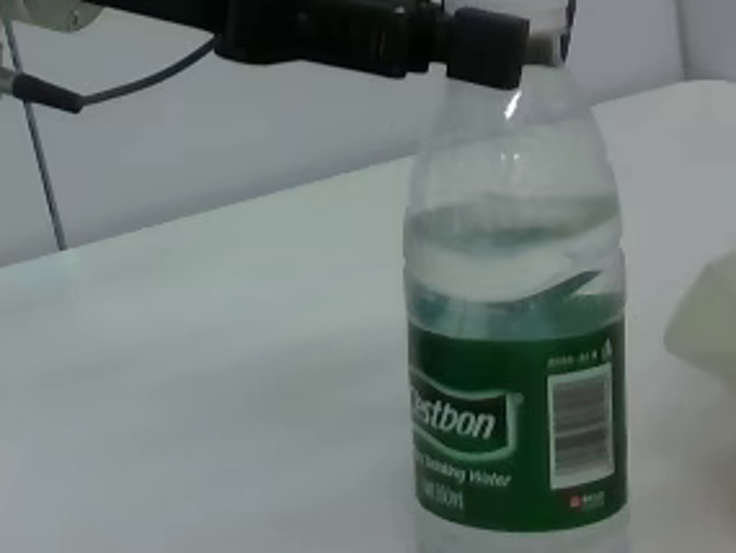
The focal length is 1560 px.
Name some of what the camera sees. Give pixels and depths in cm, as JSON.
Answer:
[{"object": "bottle", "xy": [512, 375], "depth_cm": 39.7}]

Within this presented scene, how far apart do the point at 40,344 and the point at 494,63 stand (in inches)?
15.32

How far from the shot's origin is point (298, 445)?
1.899 ft

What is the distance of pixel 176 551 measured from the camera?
0.516m

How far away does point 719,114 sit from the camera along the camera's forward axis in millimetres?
900

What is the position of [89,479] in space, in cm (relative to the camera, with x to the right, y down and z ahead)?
(-10.3, 7.5, 57.8)

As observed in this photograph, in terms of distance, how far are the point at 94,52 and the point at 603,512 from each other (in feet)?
1.710

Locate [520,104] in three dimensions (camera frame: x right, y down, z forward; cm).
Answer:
(3.8, -4.3, 39.4)

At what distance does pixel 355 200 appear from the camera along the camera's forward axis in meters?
0.859

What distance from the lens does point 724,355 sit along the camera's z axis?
1.566 ft

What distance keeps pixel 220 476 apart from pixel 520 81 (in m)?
0.228

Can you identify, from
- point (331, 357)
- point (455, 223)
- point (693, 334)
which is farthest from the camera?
point (331, 357)

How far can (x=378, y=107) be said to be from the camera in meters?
0.929

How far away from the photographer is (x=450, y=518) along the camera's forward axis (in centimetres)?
41.8

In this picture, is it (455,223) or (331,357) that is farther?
(331,357)

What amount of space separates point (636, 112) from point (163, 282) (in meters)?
0.320

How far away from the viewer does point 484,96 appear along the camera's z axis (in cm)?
39.3

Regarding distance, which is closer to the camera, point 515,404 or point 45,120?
point 515,404
